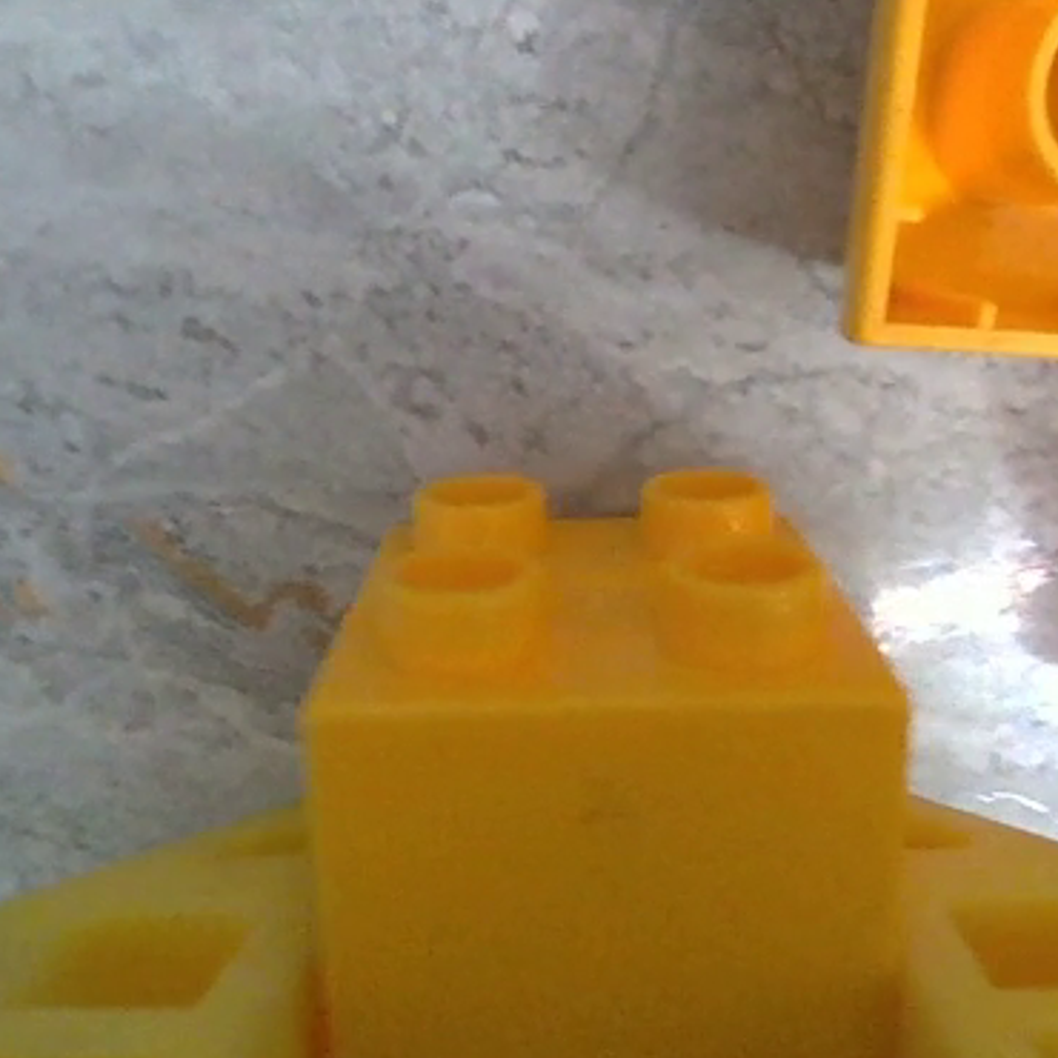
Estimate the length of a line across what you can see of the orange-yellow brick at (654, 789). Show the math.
Actual size ≈ 3.3 cm
Opposite edges: (313, 789), (902, 789)
Size in pixels = 902 − 313 = 589 px
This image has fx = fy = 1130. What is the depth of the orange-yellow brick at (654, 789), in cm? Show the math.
Depth = focal length × actual size ÷ size in pixels = 1130 × 3.3 ÷ 589 = 6.3 cm
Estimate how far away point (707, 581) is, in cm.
6.5
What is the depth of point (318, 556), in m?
0.09
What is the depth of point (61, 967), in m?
0.07
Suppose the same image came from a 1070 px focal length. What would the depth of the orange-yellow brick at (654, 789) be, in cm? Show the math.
Depth = focal length × actual size ÷ size in pixels = 1070 × 3.3 ÷ 589 = 6.0 cm
